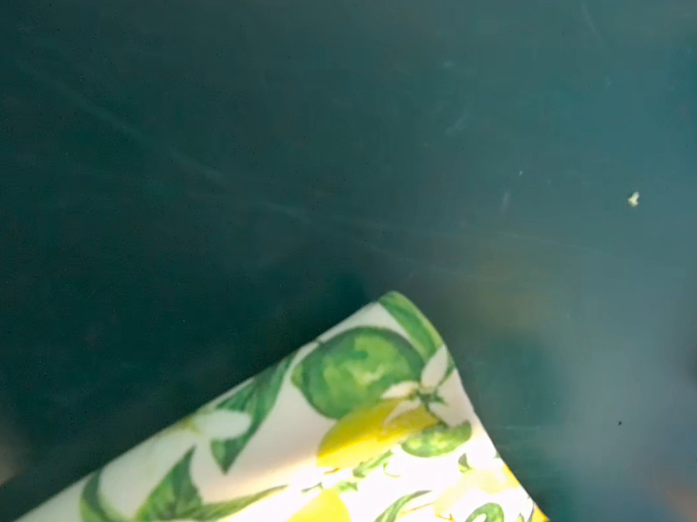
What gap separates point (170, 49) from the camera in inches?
2.73

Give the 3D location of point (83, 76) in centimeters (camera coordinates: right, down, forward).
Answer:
(-3.7, -2.5, 6.6)

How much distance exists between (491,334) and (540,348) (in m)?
0.022

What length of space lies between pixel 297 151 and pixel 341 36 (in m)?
0.021

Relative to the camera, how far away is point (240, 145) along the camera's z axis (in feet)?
0.254

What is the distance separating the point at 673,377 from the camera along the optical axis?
0.561ft

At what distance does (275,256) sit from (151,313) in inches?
0.90

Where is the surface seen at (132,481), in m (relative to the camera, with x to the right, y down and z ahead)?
(-0.036, 0.035, 0.079)

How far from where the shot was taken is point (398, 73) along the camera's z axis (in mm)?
85

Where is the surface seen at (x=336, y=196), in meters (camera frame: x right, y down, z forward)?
(-0.002, -0.012, 0.087)

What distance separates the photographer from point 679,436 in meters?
0.190

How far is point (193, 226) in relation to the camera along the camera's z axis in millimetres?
78

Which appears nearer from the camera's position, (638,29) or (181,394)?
(181,394)

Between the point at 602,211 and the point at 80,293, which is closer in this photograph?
the point at 80,293

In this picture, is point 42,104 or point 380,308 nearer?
point 42,104

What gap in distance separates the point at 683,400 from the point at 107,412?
0.716 ft

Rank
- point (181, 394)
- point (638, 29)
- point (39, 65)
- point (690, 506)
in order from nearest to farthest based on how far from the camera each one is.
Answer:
point (39, 65), point (181, 394), point (638, 29), point (690, 506)

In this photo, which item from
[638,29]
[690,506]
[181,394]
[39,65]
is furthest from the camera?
[690,506]

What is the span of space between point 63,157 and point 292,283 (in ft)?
0.135

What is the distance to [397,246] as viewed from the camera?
0.097 m

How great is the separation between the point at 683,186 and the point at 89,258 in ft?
0.546

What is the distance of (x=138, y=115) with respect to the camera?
7.0 cm

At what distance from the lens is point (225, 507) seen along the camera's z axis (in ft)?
0.274
